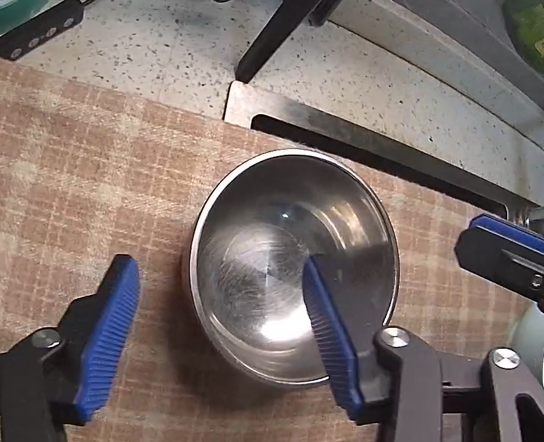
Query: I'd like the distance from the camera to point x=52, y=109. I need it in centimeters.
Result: 17.7
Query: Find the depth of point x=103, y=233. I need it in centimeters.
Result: 18.8
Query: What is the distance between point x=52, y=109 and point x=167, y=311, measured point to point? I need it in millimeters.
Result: 125
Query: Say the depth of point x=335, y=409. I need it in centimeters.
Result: 23.8
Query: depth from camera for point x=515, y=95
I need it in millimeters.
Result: 381
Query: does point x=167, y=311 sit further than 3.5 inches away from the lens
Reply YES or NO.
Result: YES
